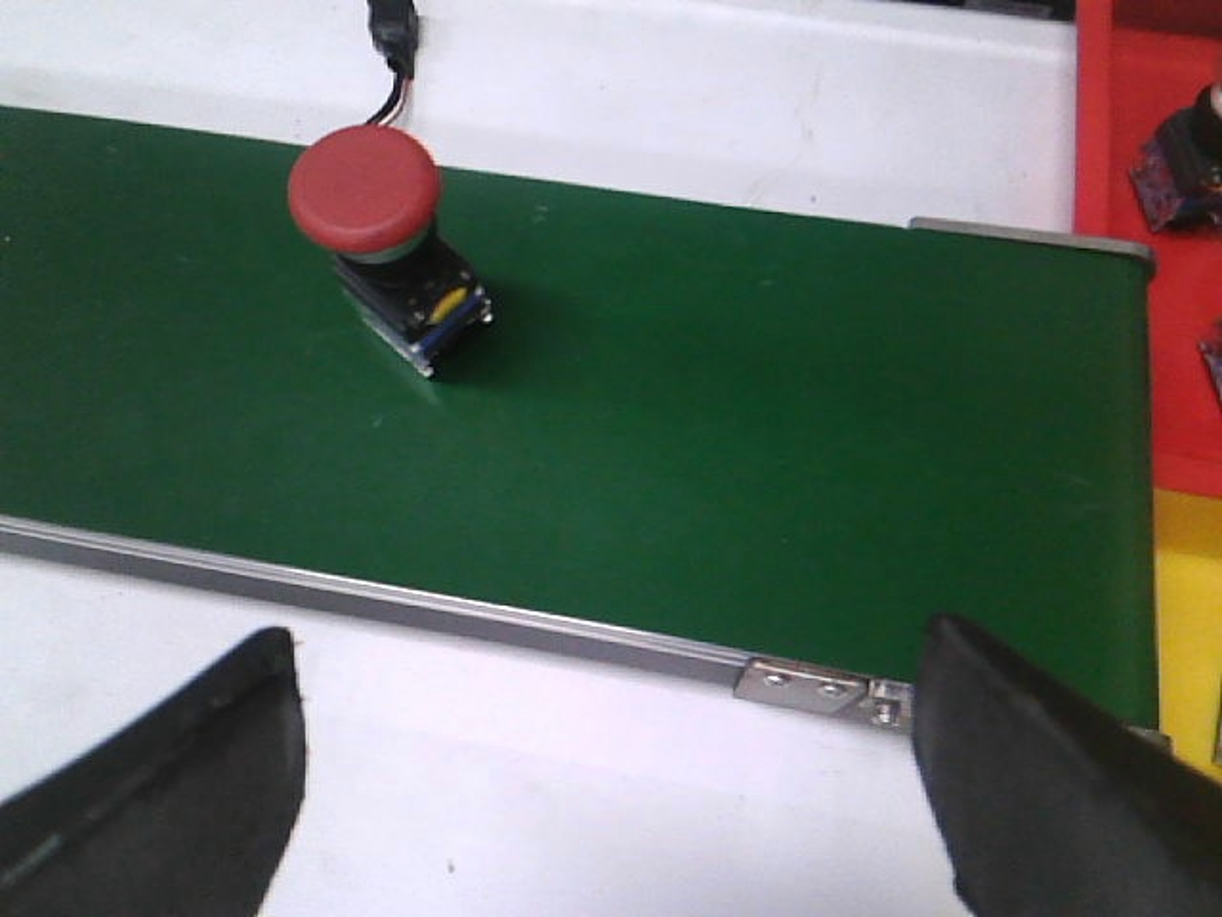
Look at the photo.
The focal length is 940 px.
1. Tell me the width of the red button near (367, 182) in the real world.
1.4 inches
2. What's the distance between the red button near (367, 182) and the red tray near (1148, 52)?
14.6 inches
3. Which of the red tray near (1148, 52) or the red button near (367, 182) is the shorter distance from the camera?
The red button
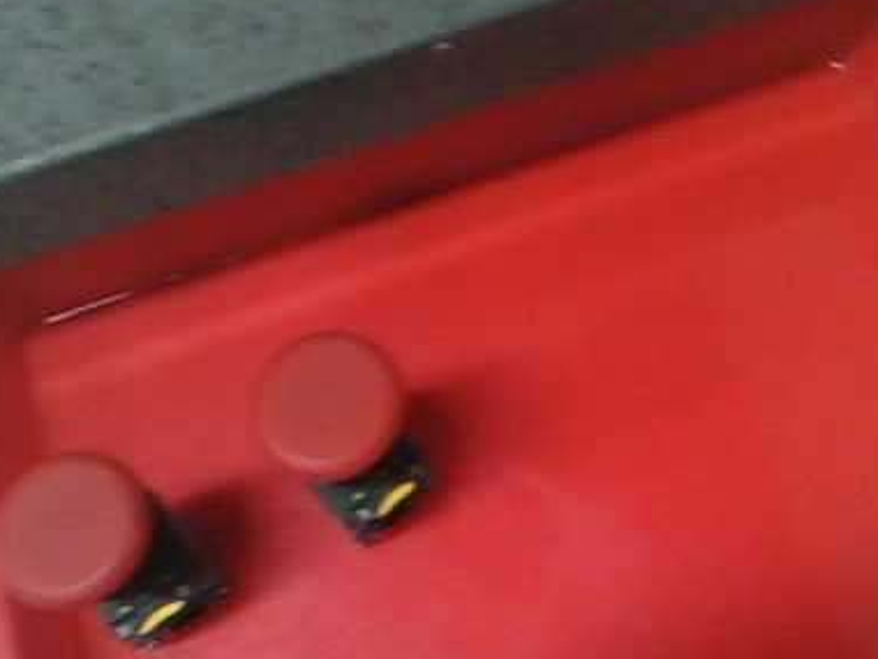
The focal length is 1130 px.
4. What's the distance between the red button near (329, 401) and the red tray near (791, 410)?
5.9 inches
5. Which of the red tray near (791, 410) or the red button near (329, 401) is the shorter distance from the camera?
The red button
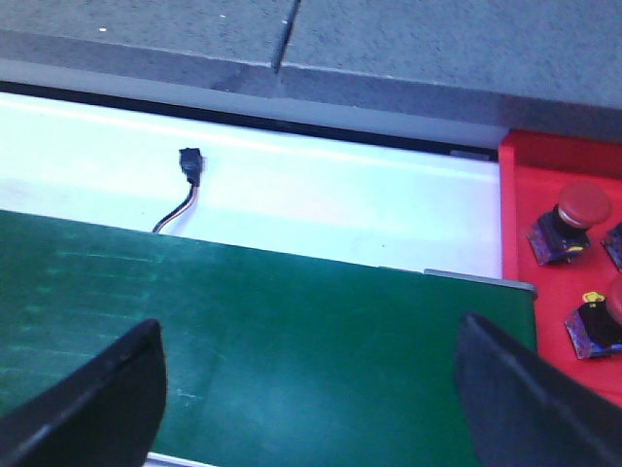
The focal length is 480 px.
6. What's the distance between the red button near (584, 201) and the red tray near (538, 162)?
4.6 inches
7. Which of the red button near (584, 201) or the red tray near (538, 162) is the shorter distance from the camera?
The red button
